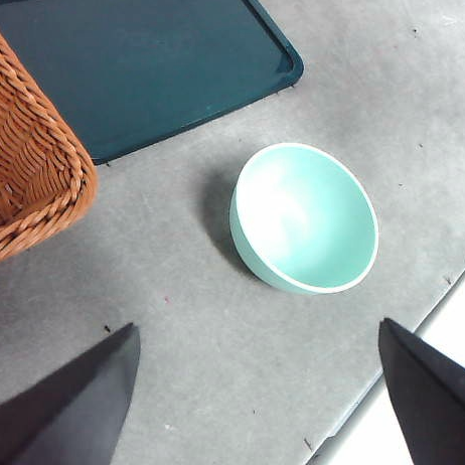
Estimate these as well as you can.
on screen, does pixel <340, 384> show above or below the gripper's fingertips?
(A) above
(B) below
(B) below

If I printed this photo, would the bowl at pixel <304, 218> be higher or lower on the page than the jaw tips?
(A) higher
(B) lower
(A) higher

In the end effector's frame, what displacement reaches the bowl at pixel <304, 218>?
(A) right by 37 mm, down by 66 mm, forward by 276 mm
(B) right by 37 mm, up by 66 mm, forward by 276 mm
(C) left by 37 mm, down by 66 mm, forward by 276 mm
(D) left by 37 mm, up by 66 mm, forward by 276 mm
(A) right by 37 mm, down by 66 mm, forward by 276 mm

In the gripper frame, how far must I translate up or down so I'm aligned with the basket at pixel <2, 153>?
Up by 11 mm

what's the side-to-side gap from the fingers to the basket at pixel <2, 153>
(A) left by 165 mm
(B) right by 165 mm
(A) left by 165 mm

